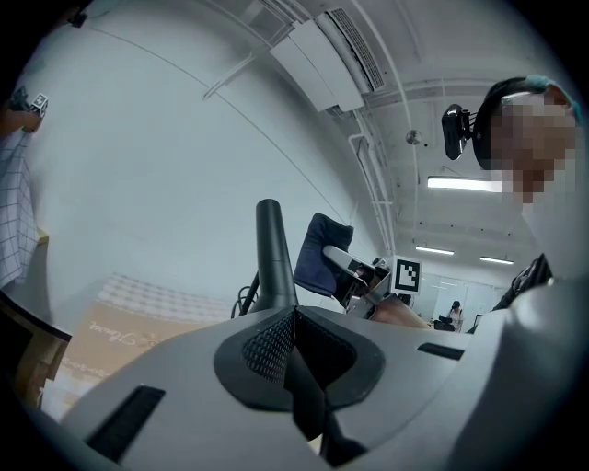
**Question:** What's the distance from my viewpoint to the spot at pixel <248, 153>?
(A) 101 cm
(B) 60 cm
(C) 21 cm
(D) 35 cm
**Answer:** A

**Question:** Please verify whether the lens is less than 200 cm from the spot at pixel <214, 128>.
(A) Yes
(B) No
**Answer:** A

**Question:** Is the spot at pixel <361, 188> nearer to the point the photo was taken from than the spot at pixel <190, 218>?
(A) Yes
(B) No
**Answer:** B

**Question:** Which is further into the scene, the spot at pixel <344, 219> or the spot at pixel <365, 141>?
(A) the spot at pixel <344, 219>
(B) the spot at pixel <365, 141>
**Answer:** A

